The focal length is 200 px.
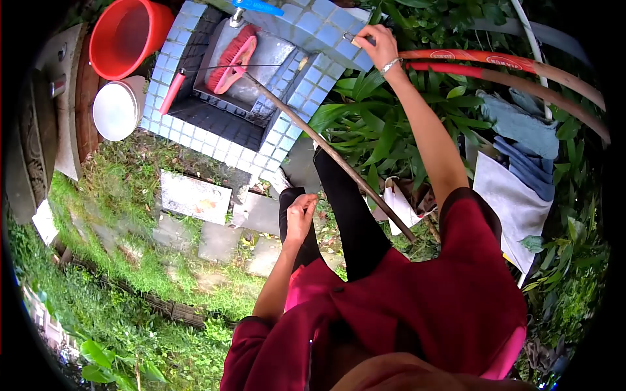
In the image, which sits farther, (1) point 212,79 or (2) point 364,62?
(1) point 212,79

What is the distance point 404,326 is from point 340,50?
0.482 meters

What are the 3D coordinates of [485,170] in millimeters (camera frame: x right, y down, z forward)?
(483, -70, 396)

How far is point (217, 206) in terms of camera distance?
1195 millimetres

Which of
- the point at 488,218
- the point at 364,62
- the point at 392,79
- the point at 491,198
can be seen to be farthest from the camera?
the point at 491,198

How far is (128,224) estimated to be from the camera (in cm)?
113.5

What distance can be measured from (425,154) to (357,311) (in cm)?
27.3

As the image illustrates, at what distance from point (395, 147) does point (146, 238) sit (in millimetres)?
1919

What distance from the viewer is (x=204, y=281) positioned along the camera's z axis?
1.904m

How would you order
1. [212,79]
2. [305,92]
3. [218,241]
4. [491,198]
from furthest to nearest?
[218,241]
[212,79]
[305,92]
[491,198]

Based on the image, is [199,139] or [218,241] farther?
[218,241]

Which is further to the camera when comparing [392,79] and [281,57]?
[281,57]

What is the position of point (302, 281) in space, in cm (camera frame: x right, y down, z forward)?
(-2.5, 23.3, 50.7)

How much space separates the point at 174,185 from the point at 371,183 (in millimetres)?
1152

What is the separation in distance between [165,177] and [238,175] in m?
0.508

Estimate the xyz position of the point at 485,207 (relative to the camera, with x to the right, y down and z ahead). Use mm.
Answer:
(241, 16, 199)

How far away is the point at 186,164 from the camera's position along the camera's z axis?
3.357 feet

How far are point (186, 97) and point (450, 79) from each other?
1.011 m

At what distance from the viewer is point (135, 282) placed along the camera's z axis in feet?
5.304

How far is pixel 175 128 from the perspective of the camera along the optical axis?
0.575 meters

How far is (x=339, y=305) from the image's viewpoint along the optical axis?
23.6cm

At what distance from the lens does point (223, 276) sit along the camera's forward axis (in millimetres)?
1769

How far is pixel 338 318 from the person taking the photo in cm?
21.3
